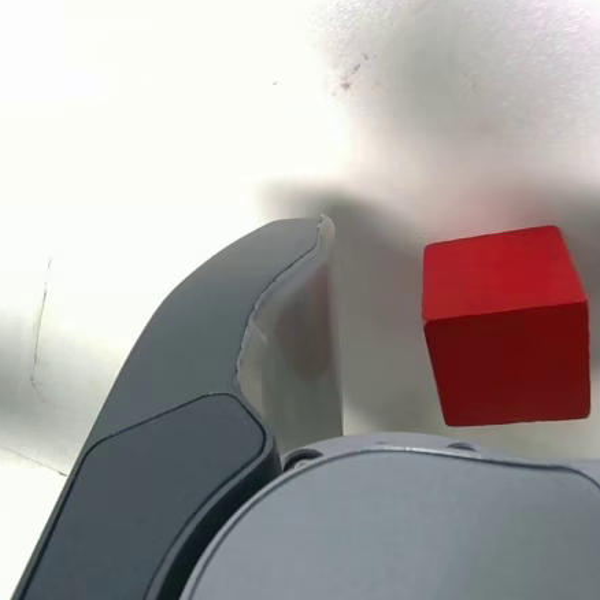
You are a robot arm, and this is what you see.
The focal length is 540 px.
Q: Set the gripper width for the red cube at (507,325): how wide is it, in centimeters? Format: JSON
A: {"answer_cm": 3.7}
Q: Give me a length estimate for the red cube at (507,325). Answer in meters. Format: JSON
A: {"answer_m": 0.054}
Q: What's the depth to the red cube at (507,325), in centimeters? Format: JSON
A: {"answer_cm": 12.4}
